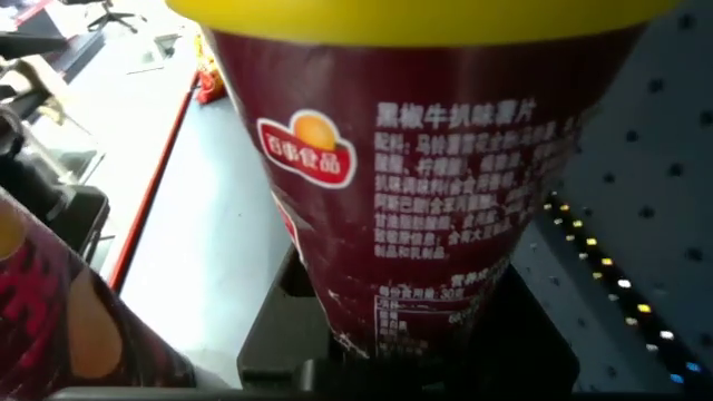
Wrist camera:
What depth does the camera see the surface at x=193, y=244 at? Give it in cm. 27.3 cm.
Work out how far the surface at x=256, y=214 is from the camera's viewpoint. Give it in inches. 11.4 in.
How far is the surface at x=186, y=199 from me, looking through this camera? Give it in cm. 30.7 cm.
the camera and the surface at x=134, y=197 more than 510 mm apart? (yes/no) No.
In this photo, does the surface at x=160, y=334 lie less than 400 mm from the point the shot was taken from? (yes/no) Yes.
